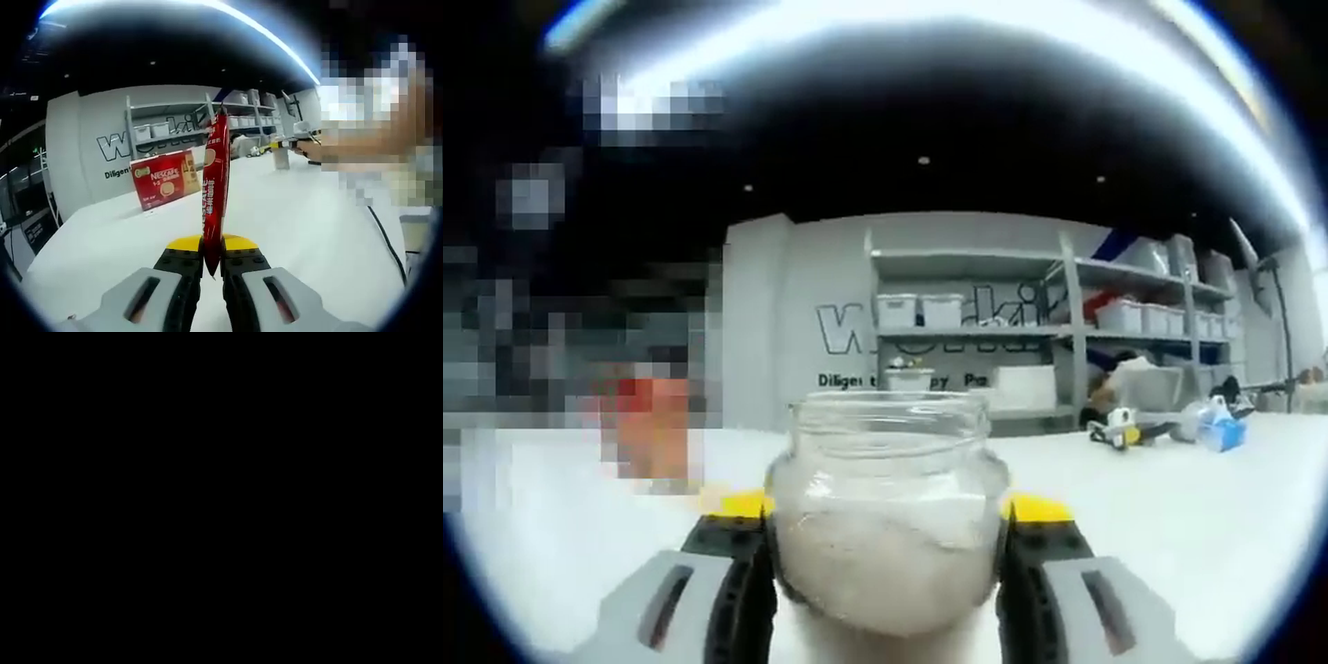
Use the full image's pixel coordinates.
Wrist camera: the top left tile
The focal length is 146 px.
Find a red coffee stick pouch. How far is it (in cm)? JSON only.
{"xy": [215, 190], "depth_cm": 9.3}
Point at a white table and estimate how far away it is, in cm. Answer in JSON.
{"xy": [298, 221], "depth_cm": 22.0}
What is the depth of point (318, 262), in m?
0.115
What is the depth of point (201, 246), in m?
0.087
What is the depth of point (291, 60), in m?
2.521
